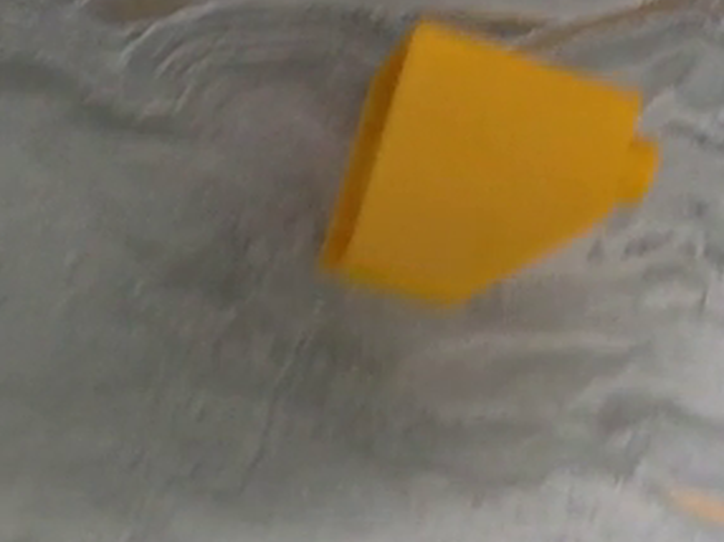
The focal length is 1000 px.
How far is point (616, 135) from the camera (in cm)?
11.7
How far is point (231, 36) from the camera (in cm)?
14.3
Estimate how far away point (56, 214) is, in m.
0.143
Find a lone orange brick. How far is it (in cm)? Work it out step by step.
Location: (482, 163)
Endpoints: (455, 303), (535, 60)
Size in the image = √((535 − 455)² + (303 − 60)²) = 256 px
True size ≈ 3.0 cm
Distance from the camera = focal length × true size / size in the image = 1000 × 3.0 / 256 = 11.7 cm
